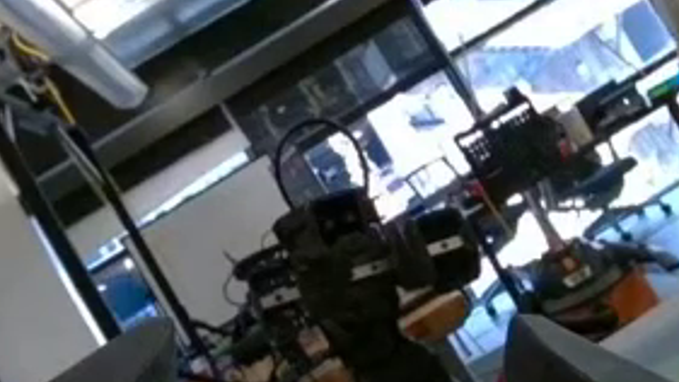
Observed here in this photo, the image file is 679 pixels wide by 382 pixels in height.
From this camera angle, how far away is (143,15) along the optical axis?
3555 mm

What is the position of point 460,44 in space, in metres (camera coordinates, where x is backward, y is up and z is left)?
(-4.141, 0.743, -0.610)

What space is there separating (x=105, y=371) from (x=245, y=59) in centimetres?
410.1

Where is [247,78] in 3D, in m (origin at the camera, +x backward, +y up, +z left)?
(-4.104, 0.577, 0.478)

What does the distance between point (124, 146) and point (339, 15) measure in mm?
1298

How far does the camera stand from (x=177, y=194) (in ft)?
13.33

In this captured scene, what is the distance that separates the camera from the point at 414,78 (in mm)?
4114

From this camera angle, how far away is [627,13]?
4.17 m

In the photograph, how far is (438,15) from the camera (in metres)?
4.16

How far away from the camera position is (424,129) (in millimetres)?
4070

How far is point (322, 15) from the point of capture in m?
4.14

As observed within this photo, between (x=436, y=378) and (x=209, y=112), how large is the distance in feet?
11.46

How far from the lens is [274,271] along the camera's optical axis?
610 millimetres

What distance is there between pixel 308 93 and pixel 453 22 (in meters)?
0.82

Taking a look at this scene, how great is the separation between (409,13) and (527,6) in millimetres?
604

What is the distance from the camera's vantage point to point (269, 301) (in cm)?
60.9

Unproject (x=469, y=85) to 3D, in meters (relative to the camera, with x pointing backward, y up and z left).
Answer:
(-4.121, 0.532, -0.658)
